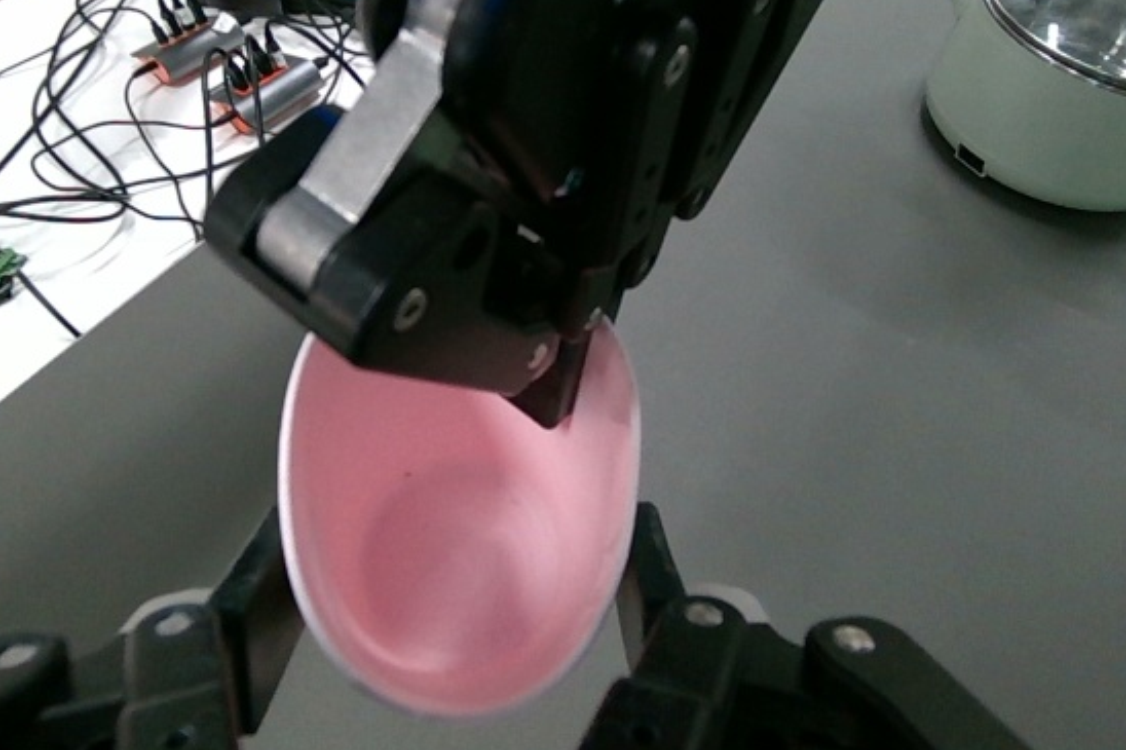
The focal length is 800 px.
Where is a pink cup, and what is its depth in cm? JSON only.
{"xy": [459, 533], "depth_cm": 19.0}
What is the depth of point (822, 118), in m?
0.789
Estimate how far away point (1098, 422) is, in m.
0.583
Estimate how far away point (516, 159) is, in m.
0.105
